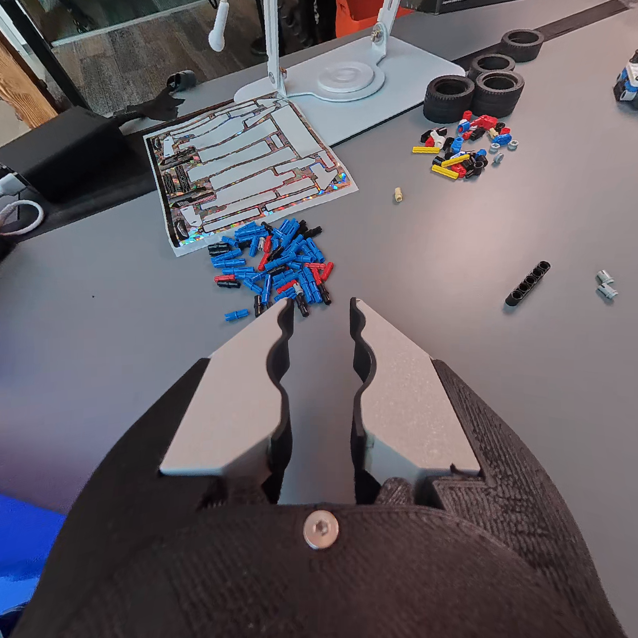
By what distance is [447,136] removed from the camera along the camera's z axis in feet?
0.93

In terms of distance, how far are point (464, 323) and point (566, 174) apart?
0.17 metres

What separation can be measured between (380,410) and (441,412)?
16 millimetres

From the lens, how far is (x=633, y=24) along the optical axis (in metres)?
0.35

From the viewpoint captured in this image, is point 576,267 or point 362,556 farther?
point 576,267

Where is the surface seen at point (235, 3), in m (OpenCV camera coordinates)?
(-0.695, -2.642, 2.588)

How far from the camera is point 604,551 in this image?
0.12 metres

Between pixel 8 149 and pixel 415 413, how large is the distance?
43.1cm

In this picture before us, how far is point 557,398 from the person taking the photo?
15.7cm

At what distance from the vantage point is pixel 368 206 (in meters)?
0.25

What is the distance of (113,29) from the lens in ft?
8.44

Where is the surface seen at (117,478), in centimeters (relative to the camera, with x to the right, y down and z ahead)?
(-4.2, 3.4, 6.1)

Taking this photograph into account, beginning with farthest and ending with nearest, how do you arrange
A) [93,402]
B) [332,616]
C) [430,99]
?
[430,99]
[93,402]
[332,616]

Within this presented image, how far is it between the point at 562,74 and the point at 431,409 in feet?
1.41

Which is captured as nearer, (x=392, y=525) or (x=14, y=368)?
(x=392, y=525)

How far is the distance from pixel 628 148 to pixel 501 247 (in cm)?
16.3

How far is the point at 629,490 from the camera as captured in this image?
0.435ft

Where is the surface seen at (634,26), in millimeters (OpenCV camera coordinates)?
(365, -335, 345)

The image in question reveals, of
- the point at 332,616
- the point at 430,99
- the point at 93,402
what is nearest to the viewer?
the point at 332,616

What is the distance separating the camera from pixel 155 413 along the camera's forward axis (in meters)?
0.07

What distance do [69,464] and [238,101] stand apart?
1.252 feet

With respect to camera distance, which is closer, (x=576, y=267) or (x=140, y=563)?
(x=140, y=563)

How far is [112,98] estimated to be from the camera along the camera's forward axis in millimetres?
1954
